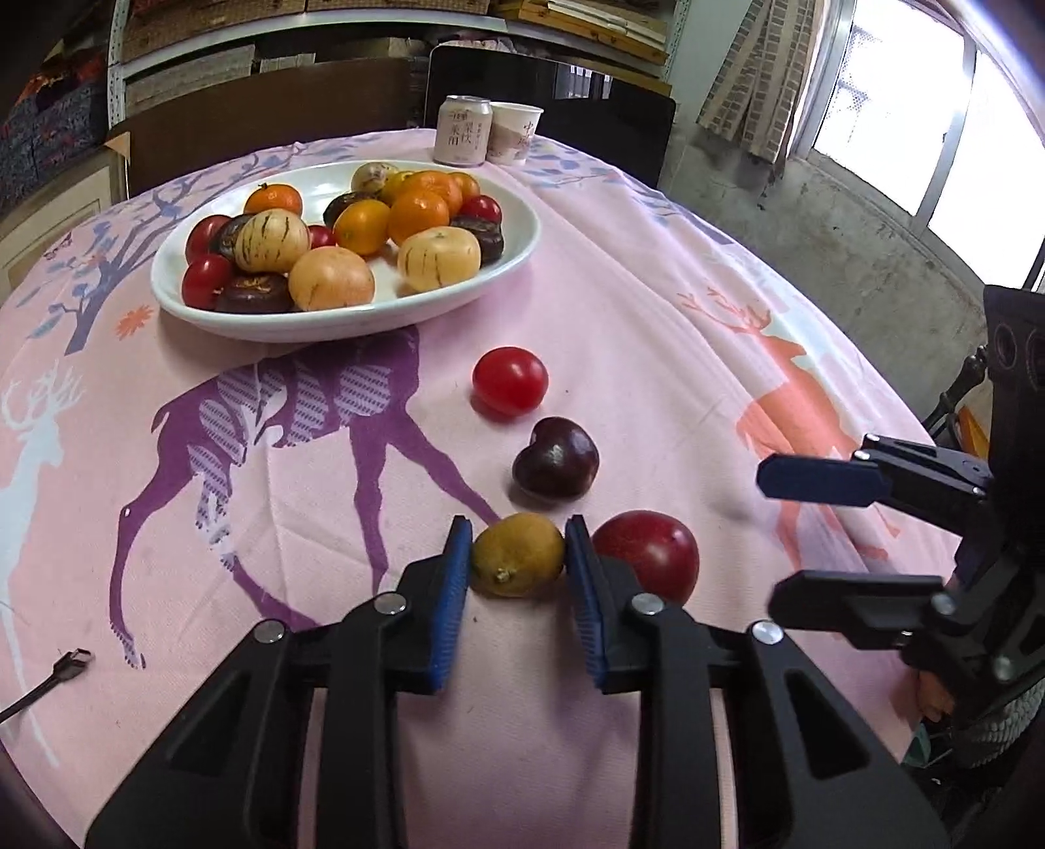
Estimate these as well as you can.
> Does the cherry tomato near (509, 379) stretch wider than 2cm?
yes
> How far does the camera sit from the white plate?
27.0cm
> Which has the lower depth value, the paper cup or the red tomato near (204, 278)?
the red tomato
